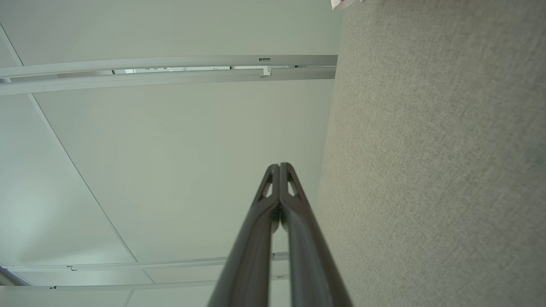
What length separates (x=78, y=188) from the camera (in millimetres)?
868

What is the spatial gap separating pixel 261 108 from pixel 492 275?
67.7 cm

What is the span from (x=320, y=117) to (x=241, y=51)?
0.345 meters

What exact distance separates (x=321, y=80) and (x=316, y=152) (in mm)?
278

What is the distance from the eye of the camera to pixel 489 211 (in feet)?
0.380

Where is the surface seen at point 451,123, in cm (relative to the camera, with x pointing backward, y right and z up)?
(-13.8, 12.0, 2.1)

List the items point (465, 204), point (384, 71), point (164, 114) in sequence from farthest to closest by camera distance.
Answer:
point (164, 114) > point (384, 71) > point (465, 204)

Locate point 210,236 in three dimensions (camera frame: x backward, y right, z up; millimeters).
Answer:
(-1081, -323, -428)

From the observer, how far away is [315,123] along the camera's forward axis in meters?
0.771

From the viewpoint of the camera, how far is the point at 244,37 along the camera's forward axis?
61.4 cm

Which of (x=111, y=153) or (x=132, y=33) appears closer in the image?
(x=132, y=33)

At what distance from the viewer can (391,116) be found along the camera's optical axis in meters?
0.201

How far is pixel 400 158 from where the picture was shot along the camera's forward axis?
0.621 feet

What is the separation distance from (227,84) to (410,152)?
61.1 centimetres

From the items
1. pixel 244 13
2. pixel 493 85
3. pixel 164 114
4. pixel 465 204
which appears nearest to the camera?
pixel 493 85

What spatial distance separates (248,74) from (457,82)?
0.606 m

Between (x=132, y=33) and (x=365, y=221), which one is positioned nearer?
(x=365, y=221)

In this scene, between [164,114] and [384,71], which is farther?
[164,114]

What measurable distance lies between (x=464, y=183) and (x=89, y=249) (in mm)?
1552

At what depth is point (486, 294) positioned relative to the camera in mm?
118

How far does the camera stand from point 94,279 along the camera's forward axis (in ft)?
4.102

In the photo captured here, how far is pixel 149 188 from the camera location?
896 mm

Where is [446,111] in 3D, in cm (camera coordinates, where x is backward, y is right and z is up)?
(-14.1, 12.0, 2.9)
